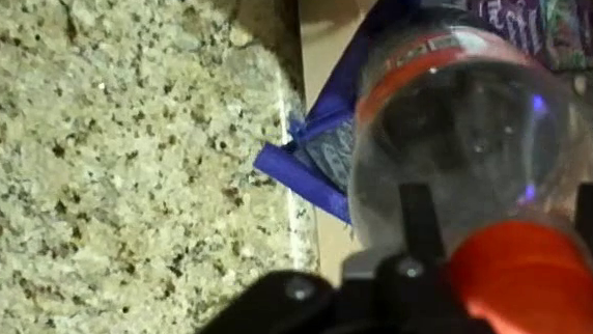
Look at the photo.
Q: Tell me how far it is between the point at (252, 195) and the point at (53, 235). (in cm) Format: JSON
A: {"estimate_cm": 15.2}
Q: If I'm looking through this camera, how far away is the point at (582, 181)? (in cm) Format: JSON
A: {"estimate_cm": 17.8}
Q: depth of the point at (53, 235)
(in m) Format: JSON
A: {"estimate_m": 0.559}
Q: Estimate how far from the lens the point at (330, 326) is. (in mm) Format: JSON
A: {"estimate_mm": 118}
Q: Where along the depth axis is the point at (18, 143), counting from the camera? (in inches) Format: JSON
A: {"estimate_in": 21.4}
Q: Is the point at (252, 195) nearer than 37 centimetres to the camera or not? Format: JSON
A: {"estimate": false}
